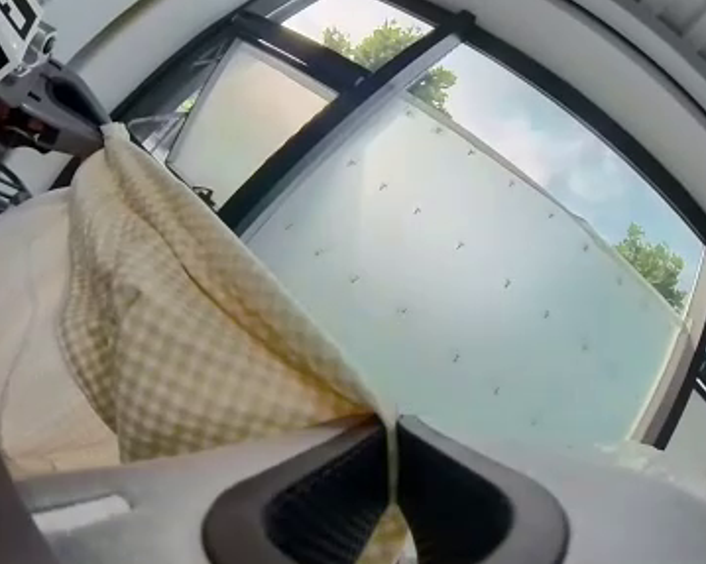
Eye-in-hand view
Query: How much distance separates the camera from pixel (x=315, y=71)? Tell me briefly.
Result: The distance between the lens and pixel (x=315, y=71) is 106.6 centimeters.
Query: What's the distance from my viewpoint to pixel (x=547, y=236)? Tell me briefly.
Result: From the lens, pixel (x=547, y=236) is about 92.7 centimeters away.
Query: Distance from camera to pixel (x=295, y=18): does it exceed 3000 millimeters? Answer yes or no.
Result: No.
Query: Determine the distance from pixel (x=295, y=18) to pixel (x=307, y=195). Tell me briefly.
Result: The straight-line distance between pixel (x=295, y=18) and pixel (x=307, y=195) is 106.9 centimeters.
